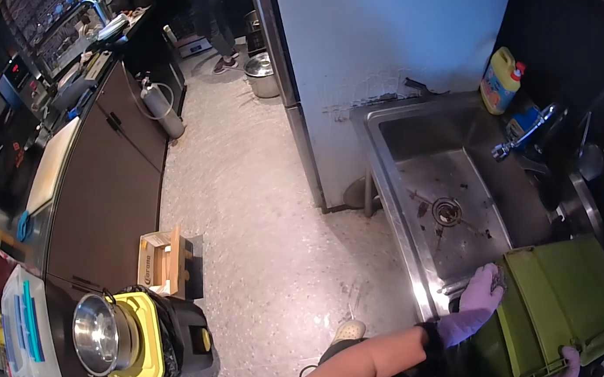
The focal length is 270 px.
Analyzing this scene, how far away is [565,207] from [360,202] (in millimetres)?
955

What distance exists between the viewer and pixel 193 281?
4.450ft

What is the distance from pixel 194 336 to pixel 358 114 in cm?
126.4

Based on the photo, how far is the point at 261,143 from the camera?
1798mm

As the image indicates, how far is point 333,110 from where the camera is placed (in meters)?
0.812

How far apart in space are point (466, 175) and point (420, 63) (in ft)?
1.579

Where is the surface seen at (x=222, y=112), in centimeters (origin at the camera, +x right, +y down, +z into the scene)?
(-66.1, -62.1, 207.3)

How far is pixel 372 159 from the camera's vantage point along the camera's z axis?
0.733 metres

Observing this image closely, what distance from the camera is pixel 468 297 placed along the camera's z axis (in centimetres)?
38.9

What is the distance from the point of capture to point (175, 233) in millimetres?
1254

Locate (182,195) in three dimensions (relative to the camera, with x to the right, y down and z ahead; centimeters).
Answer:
(-80.8, 3.8, 169.8)

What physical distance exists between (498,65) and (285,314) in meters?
1.403

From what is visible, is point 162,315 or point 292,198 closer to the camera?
point 162,315

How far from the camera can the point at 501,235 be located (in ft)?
2.445

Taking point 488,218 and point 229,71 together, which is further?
point 229,71

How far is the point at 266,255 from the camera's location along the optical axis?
1409 millimetres

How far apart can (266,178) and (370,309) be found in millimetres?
973

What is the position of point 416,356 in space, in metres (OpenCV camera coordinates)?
(0.158, 0.243, 0.307)

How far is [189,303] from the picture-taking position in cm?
126.6

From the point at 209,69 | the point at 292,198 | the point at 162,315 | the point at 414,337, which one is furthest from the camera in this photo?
the point at 209,69

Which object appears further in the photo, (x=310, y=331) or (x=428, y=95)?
(x=310, y=331)

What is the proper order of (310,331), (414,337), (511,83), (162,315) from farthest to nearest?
1. (310,331)
2. (162,315)
3. (511,83)
4. (414,337)

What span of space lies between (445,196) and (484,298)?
0.576 m
